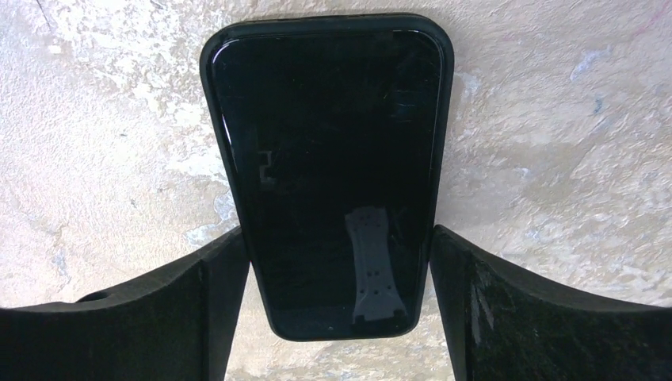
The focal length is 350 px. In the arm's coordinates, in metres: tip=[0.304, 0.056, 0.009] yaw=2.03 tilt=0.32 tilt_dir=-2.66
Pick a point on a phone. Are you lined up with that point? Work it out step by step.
Phone: pixel (327, 86)
Going straight down, the gripper lands at: (338, 231)
Offset right in the image ≈ -0.003 m
Offset up in the image ≈ 0.064 m
Image right, in the arm's axes = (cos(yaw), sin(yaw)) = (cos(2.03), sin(2.03)) = (-0.443, 0.896)
Image up, in the arm's axes = (-sin(yaw), cos(yaw)) = (-0.896, -0.443)
Move = offset right × image right + offset up × image up = -0.003 × (-0.443, 0.896) + 0.064 × (-0.896, -0.443) = (-0.056, -0.031) m
Target = tip + move = (0.304, 0.056) + (-0.056, -0.031) = (0.248, 0.025) m
Distance to move = √((-0.056)² + (-0.031)²) = 0.064 m
Lined up (within 0.02 m)? 0.064 ≥ 0.02, so no
